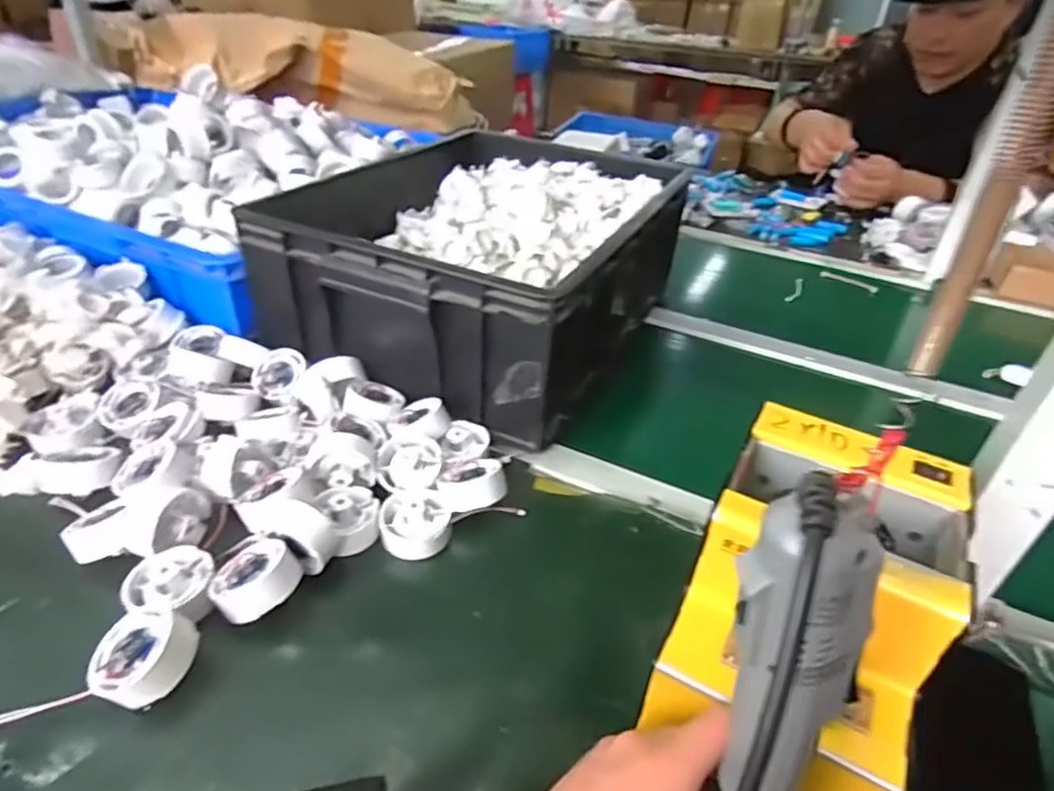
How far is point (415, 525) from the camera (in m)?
0.483
